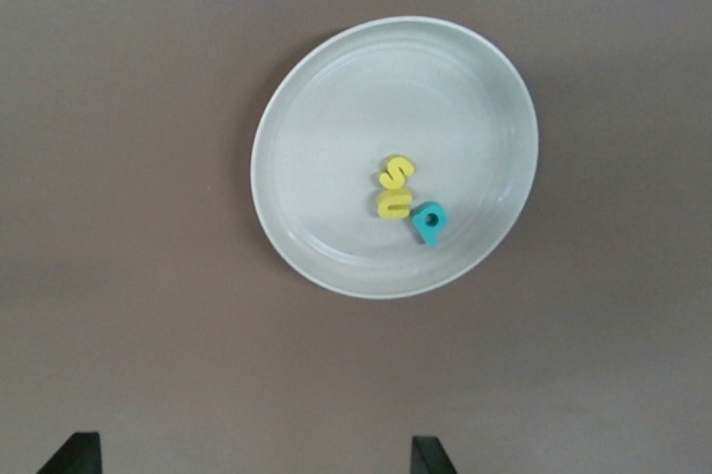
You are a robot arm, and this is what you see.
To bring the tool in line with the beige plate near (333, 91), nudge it right.
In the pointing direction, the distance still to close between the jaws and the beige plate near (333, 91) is 8.0 in.
